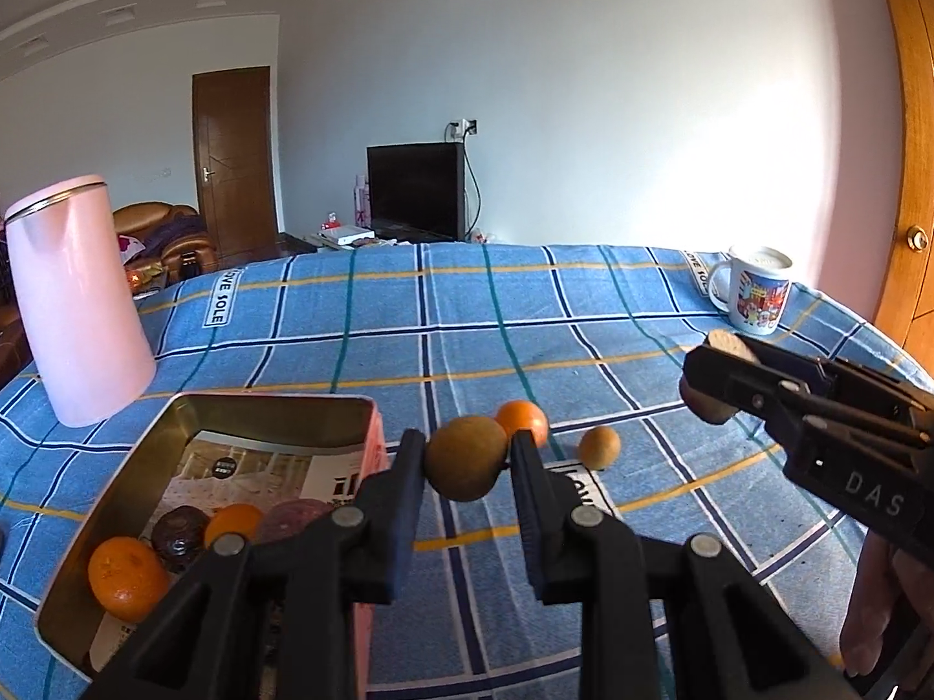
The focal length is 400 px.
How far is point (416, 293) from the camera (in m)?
0.416
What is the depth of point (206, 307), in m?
0.381
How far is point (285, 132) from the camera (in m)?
3.355
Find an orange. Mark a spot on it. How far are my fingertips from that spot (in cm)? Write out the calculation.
Where the fingertips would meet: at (466, 445), depth ≈ 13.1 cm
Orange: at (519, 414), depth ≈ 24.1 cm
Forward = object depth - fingertip depth = 24.1 - 13.1 = 11.0 cm
Right of the fingertips ≈ 3.3 cm
Down from the fingertips ≈ 1.0 cm
Total distance = sqrt(forward^2 + right^2 + down^2) = sqrt(11.0^2 + 3.3^2 + 1.0^2) = 11.5 cm
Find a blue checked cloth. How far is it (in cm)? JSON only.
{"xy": [440, 333], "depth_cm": 38.8}
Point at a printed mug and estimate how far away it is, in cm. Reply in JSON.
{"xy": [760, 271], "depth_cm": 36.6}
